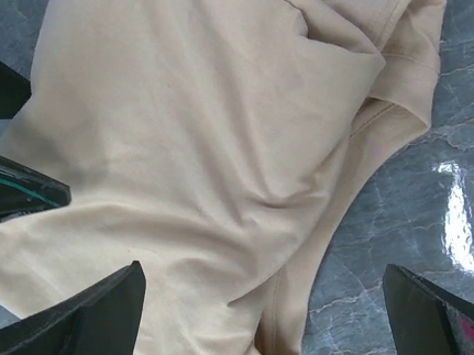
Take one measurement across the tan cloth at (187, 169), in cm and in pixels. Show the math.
Actual span ≈ 19.6 cm
Opposite edges: (24, 108), (336, 225)
Span in pixels = sqrt((336 - 24)^2 + (225 - 108)^2) = 333 px
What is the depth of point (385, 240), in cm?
24.5
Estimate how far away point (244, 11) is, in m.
0.218
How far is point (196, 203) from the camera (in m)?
0.240
